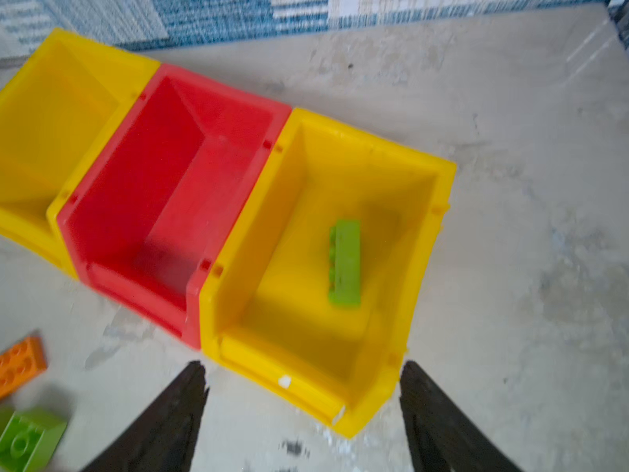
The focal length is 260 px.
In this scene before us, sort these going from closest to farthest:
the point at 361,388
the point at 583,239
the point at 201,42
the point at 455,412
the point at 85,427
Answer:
the point at 455,412, the point at 361,388, the point at 85,427, the point at 583,239, the point at 201,42

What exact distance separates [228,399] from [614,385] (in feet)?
0.966

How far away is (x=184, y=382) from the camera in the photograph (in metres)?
0.081

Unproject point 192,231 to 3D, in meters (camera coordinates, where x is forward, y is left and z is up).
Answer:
(0.247, 0.116, 0.004)

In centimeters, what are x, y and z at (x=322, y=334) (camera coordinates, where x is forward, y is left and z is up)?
(21.8, -0.6, -7.5)

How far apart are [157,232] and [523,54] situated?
42.2 centimetres

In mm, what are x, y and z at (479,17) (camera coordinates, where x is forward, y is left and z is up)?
(316, -192, 239)

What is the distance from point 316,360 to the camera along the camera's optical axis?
214mm

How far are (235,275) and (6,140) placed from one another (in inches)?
9.60

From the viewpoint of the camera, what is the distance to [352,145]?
0.618ft

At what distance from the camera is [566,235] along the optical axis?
0.242m

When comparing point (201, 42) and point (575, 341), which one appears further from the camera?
point (201, 42)

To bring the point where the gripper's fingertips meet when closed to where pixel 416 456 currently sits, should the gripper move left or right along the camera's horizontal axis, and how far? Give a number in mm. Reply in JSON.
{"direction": "right", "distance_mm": 38}

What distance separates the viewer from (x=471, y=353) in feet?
0.717

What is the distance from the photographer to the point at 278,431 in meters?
0.208

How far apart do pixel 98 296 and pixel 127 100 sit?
16.7cm

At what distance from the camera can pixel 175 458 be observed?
78 mm

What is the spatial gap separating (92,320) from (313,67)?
0.331 m

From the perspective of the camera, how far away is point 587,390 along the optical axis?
21.0 centimetres

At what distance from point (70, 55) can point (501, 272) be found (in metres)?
0.433

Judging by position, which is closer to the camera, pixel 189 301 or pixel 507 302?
pixel 189 301

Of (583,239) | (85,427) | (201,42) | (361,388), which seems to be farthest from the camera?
(201,42)

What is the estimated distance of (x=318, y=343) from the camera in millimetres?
216

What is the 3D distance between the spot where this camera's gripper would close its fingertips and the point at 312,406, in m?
0.103

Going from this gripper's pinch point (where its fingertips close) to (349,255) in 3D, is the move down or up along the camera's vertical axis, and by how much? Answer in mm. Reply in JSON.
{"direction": "up", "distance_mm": 35}

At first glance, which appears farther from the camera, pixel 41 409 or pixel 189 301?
pixel 41 409

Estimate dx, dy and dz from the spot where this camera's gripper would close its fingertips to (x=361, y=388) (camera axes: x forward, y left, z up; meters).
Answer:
(0.067, -0.033, -0.036)
